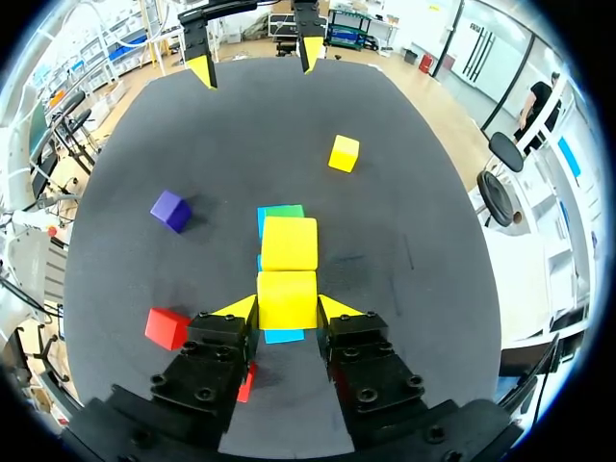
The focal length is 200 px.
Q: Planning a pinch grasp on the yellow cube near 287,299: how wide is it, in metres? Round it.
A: It's about 0.03 metres across.
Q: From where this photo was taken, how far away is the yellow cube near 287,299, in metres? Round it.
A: 0.09 metres or so.
